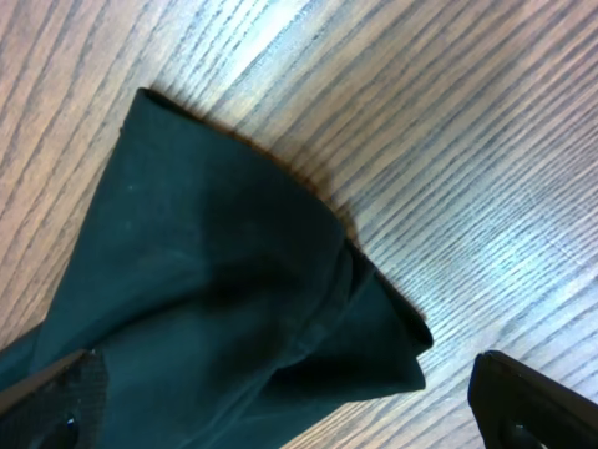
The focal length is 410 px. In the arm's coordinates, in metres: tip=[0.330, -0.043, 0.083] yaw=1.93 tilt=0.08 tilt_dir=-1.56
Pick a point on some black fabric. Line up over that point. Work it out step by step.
Black fabric: pixel (246, 322)
Going straight down, the gripper lands at: (304, 226)
Error right in the picture ~ -0.026 m
Error up in the picture ~ -0.047 m
Picture right, in the arm's axes = (cos(yaw), sin(yaw)) = (cos(1.93), sin(1.93)) = (-0.352, 0.936)
Picture up, in the arm's axes = (-sin(yaw), cos(yaw)) = (-0.936, -0.352)
Move = error right * picture right + error up * picture up = -0.026 * (-0.352, 0.936) + (-0.047) * (-0.936, -0.352) = (0.053, -0.008) m
Goal = tip + move = (0.330, -0.043) + (0.053, -0.008) = (0.383, -0.051) m
Distance to move = sqrt(0.053**2 + (-0.008)**2) = 0.054 m
Lined up before moving (within 0.02 m)? 0.054 >= 0.02, so no
